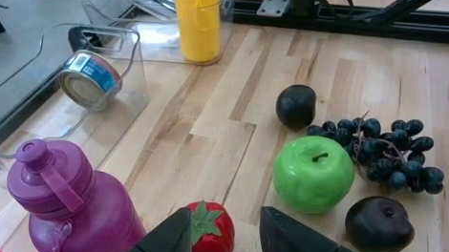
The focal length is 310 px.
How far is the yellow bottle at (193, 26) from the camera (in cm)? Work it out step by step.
Real size: about 6.7 cm
Edge pixels: (179, 26), (219, 26)
Apparent size = 219 - 179 = 40 px
Distance from the camera = focal length * real size / apparent size = 310 * 6.7 / 40 = 51.9 cm
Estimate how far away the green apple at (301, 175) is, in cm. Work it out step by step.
Real size: about 7.7 cm
Edge pixels: (273, 175), (353, 175)
Apparent size = 353 - 273 = 80 px
Distance from the camera = focal length * real size / apparent size = 310 * 7.7 / 80 = 29.8 cm
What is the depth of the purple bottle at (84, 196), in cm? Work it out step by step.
Real size: about 6.5 cm
Edge pixels: (29, 224), (117, 180)
Apparent size = sqrt((117 - 29)^2 + (224 - 180)^2) = 98 px
Distance from the camera = focal length * real size / apparent size = 310 * 6.5 / 98 = 20.6 cm
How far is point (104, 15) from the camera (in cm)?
62.9
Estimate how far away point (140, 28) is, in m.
0.665
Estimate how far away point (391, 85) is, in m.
0.465
